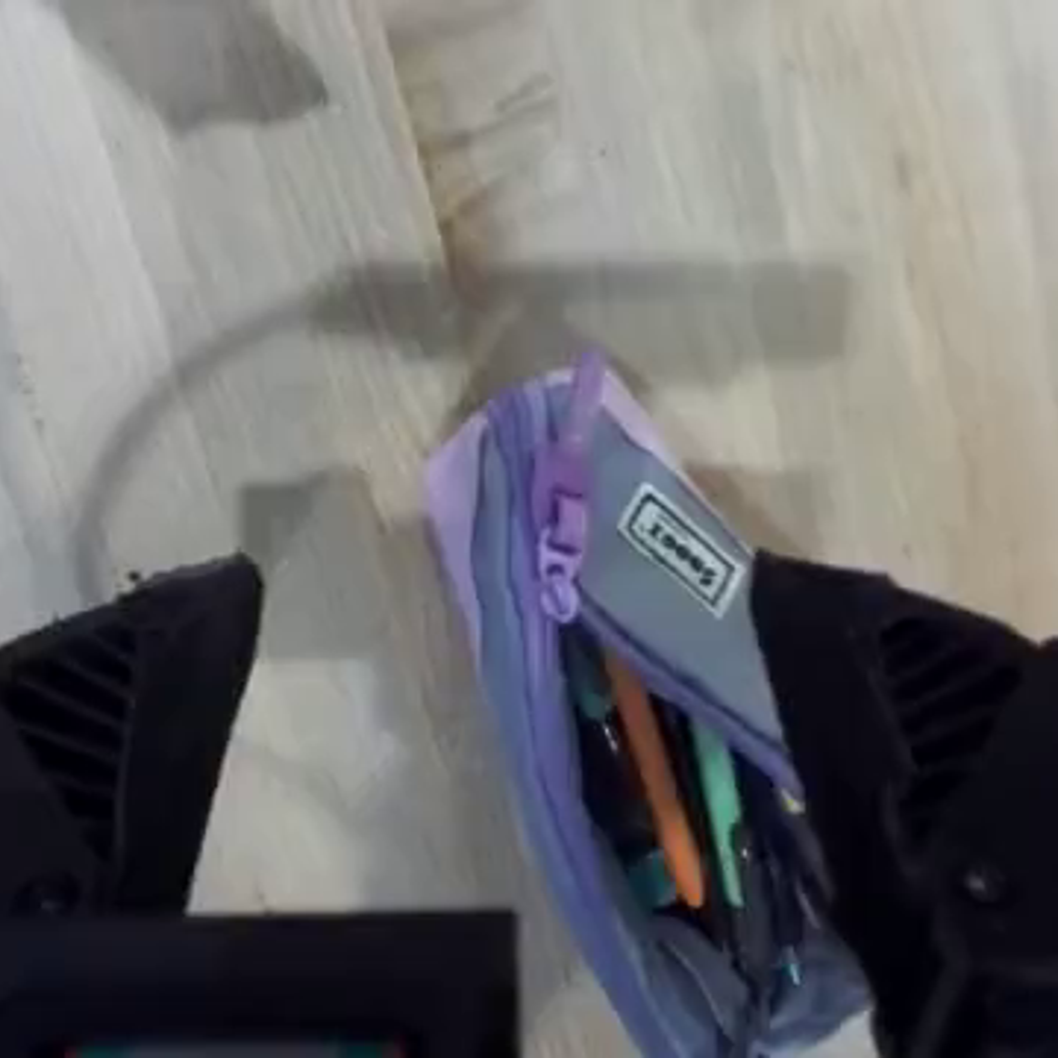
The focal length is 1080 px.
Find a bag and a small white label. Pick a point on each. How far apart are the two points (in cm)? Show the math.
Bag: pixel (595, 562), depth ≈ 28.1 cm
Small white label: pixel (659, 530), depth ≈ 30.1 cm
Gap in the image plane ≈ 2.1 cm
Depth gap = 30.1 − 28.1 = 2.0 cm
Total distance = √(gap in the image plane² + depth gap²) = √(2.1² + 2.0²) = 2.9 cm
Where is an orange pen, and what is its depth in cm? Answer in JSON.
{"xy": [674, 853], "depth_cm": 33.7}
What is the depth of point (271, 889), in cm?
37.4
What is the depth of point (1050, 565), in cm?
36.2
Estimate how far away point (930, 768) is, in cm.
11.8
